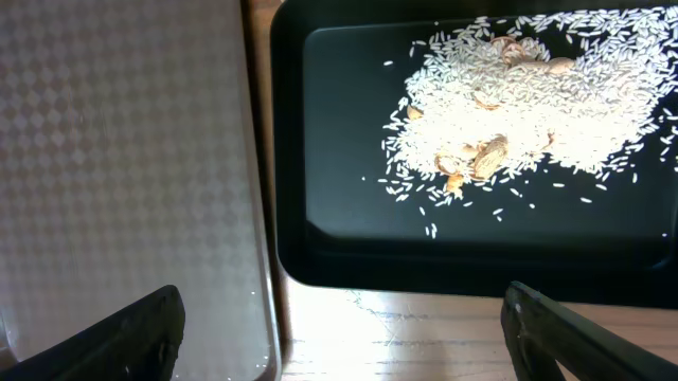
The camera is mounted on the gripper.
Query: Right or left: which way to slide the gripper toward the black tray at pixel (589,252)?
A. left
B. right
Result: B
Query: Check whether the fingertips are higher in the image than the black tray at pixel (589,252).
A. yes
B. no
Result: B
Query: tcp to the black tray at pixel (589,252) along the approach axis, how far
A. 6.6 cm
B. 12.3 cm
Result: B
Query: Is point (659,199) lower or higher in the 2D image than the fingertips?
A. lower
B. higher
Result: B
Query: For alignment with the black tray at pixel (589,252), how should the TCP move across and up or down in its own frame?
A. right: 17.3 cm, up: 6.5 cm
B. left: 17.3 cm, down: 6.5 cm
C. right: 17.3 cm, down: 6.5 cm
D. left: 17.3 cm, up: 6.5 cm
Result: C
